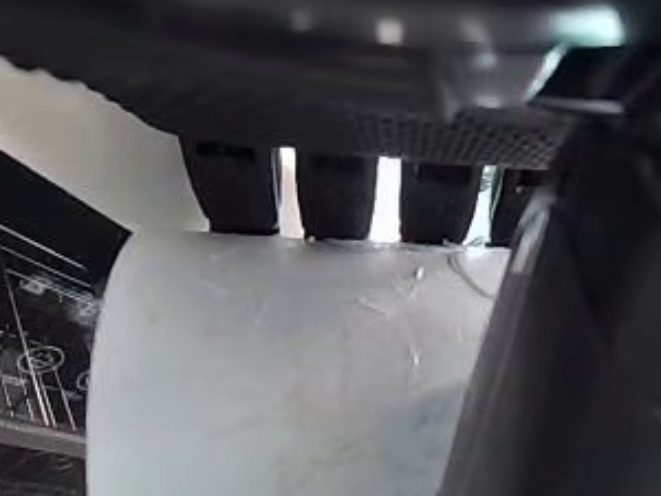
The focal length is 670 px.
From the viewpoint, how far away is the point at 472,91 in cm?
6.1

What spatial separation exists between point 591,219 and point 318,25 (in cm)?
2.7

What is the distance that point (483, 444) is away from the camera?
0.219 ft

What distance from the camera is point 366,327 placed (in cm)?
10.2

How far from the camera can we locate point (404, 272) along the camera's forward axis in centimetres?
10.8

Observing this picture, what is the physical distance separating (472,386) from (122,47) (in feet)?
0.155

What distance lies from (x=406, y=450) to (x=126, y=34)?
0.212 feet

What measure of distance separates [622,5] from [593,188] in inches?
0.57

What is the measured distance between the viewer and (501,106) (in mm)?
65

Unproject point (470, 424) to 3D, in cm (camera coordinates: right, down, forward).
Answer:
(1.5, 2.0, 7.1)

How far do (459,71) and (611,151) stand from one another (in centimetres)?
1.5

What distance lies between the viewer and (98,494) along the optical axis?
9.7cm

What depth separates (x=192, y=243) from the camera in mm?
112

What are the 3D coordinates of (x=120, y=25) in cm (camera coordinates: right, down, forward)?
(-1.6, -1.7, 5.9)

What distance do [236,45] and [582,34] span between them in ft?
0.093

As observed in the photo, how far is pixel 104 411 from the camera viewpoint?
3.87 inches

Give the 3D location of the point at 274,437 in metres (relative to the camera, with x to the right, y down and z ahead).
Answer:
(-0.008, 0.027, 0.097)

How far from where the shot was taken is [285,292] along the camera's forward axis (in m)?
0.106
